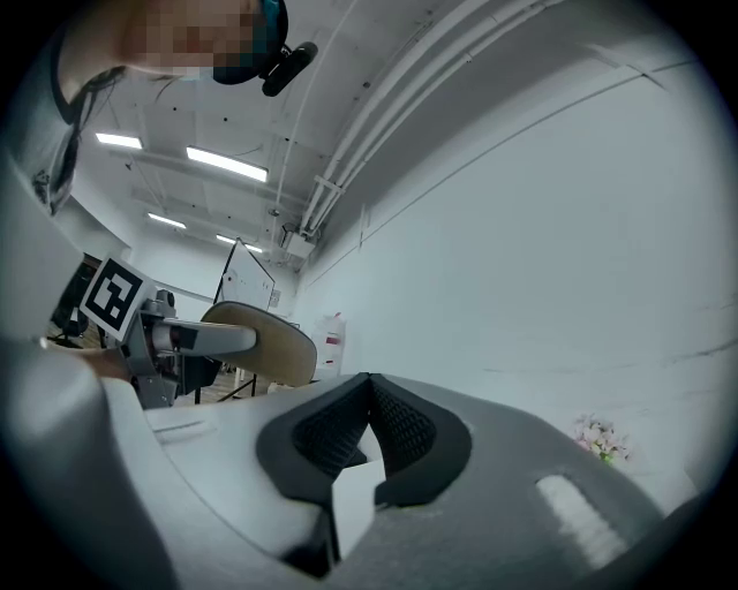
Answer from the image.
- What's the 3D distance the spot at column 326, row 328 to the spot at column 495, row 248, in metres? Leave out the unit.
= 1.365
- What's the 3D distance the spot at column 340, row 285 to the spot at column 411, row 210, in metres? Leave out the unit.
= 1.130
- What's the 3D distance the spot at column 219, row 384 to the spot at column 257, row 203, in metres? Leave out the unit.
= 3.228
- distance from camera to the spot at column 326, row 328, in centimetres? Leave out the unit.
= 151.6
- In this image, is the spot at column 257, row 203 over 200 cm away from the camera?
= Yes.
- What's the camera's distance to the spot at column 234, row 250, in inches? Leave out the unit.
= 41.6
